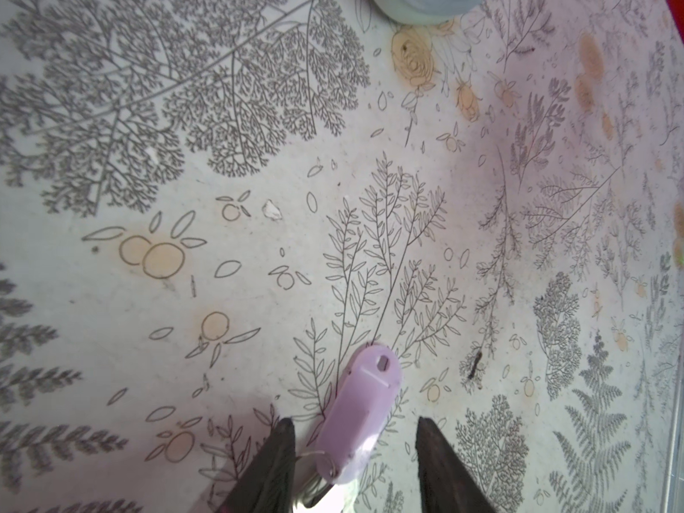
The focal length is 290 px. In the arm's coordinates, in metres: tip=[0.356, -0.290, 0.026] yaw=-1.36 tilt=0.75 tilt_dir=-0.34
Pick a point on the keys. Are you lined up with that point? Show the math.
Keys: at (360, 417)
Spot straight below the gripper: (344, 426)
Error right in the image ~ 0.006 m
Error up in the image ~ 0.003 m
Image right, in the arm's axes = (cos(yaw), sin(yaw)) = (cos(-1.36), sin(-1.36)) = (0.209, -0.978)
Image up, in the arm's axes = (-sin(yaw), cos(yaw)) = (0.978, 0.209)
Move = error right * image right + error up * image up = 0.006 * (0.209, -0.978) + 0.003 * (0.978, 0.209) = (0.004, -0.005) m
Target = tip + move = (0.356, -0.290) + (0.004, -0.005) = (0.360, -0.295) m
Length of the move = sqrt(0.004**2 + (-0.005)**2) = 0.006 m
Lined up (within 0.02 m)? 0.006 < 0.02, so yes
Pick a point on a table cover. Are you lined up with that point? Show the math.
Table cover: at (93, 311)
Spot straight below the gripper: (344, 426)
Error right in the image ~ -0.075 m
Error up in the image ~ 0.038 m
Image right, in the arm's axes = (cos(yaw), sin(yaw)) = (cos(-1.36), sin(-1.36)) = (0.209, -0.978)
Image up, in the arm's axes = (-sin(yaw), cos(yaw)) = (0.978, 0.209)
Move = error right * image right + error up * image up = -0.075 * (0.209, -0.978) + 0.038 * (0.978, 0.209) = (0.021, 0.081) m
Target = tip + move = (0.356, -0.290) + (0.021, 0.081) = (0.377, -0.209) m
Length of the move = sqrt(0.021**2 + 0.081**2) = 0.084 m
Lined up (within 0.02 m)? 0.084 >= 0.02, so no
